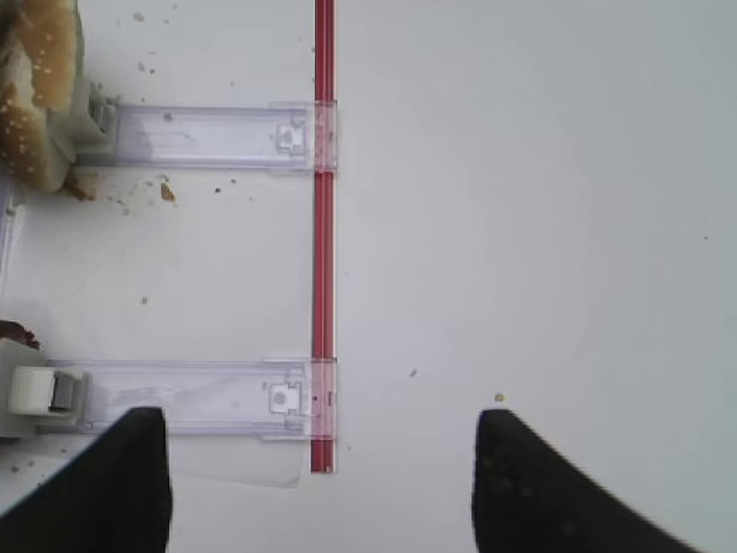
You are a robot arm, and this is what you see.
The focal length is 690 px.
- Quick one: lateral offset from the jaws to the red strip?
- 0.2 centimetres to the right
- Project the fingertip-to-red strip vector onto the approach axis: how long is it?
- approx. 22.4 centimetres
